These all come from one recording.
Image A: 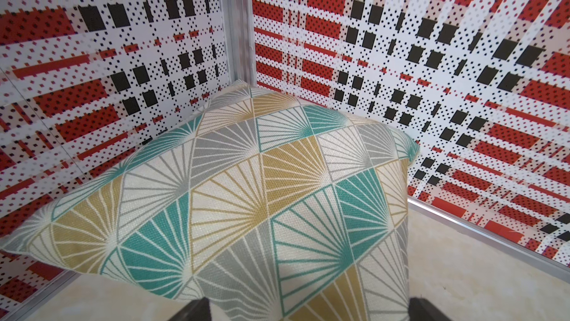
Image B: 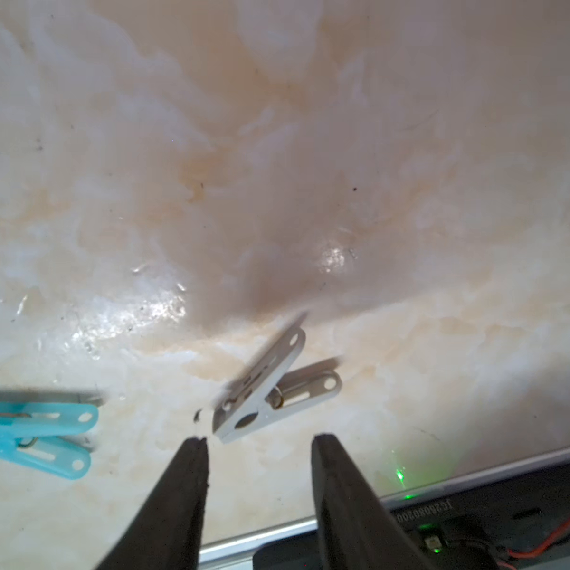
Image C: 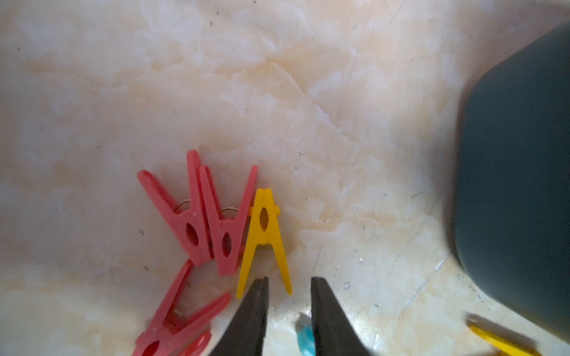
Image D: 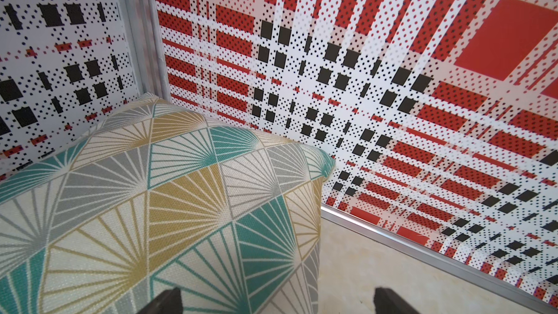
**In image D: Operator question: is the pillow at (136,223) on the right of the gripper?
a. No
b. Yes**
a

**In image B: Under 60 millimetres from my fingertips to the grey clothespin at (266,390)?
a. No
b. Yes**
b

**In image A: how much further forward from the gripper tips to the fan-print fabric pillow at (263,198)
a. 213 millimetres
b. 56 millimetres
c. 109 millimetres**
c

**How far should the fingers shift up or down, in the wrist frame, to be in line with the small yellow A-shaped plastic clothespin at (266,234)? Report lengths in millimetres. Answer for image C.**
12 millimetres up

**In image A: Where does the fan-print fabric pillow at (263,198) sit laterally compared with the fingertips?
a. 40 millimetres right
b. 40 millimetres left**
b

